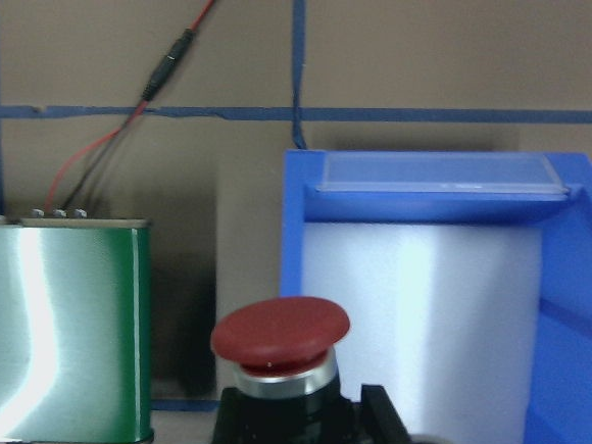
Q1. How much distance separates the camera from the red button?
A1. 139 millimetres

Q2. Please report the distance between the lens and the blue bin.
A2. 298 millimetres

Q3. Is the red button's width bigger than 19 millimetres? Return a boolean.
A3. True

